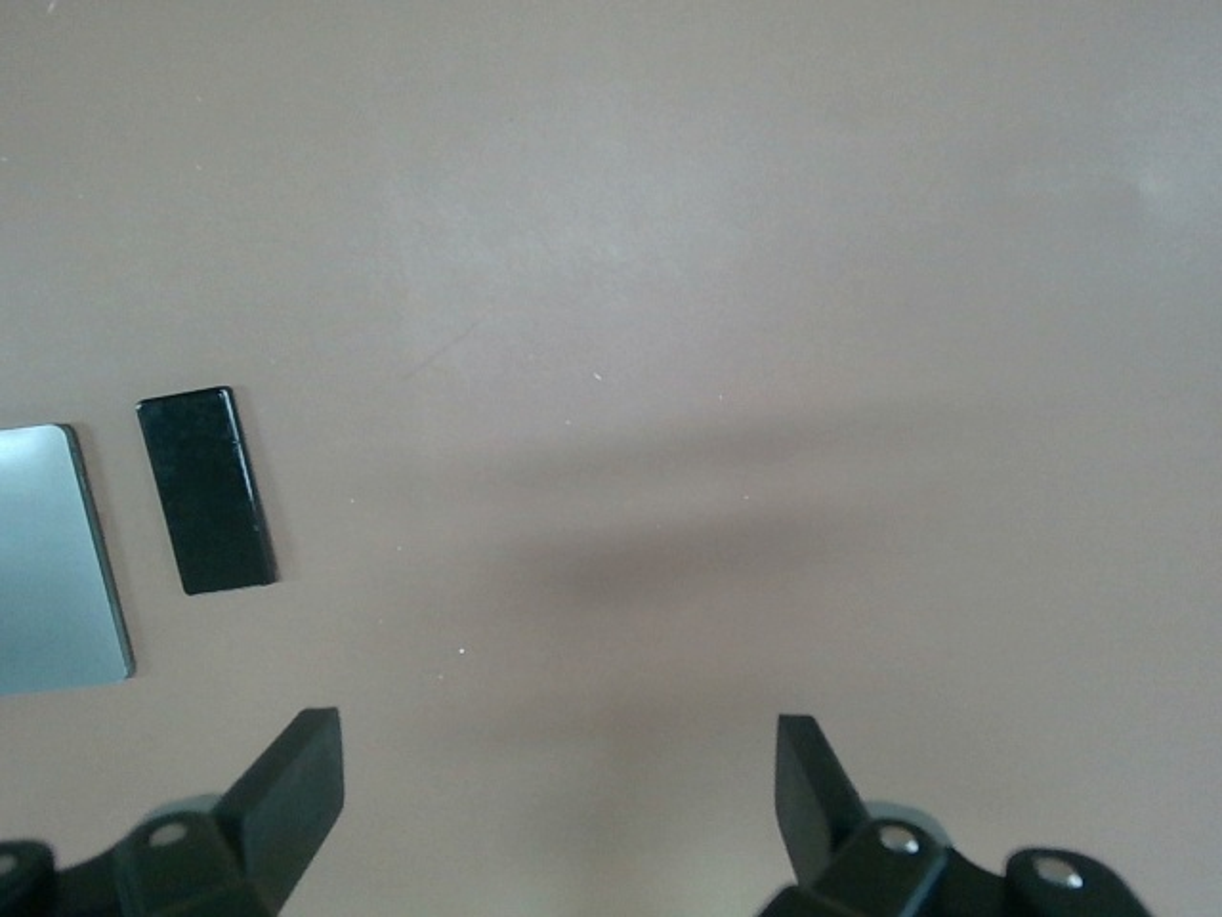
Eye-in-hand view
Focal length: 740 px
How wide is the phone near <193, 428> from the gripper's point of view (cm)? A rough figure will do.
My estimate is 8 centimeters.
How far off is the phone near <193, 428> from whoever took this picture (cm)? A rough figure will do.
I'd say 56 centimeters.
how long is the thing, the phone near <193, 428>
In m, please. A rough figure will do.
Around 0.16 meters long.
